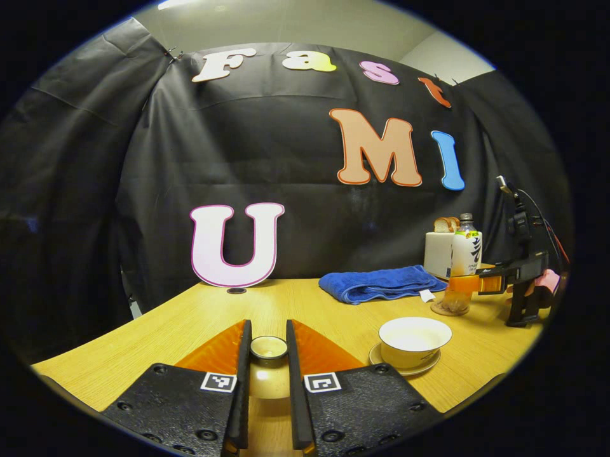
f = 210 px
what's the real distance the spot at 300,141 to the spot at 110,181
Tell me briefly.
Somewhere around 24.5 inches.

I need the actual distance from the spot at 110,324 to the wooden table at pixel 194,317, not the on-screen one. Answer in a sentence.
They're about 16.6 inches apart.

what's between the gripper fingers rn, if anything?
A clear, round-topped container that looks like a glass or cup sits between the two fingers.

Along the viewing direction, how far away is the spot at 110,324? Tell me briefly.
13.1 inches.

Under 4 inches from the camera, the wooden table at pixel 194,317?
nope

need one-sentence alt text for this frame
Fisheye view from a robot gripper over a wooden tabletop with several household items, in front of a black curtain with colorful letters on it.

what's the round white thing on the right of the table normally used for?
It's a bowl, normally used for holding and serving food such as soup or rice.

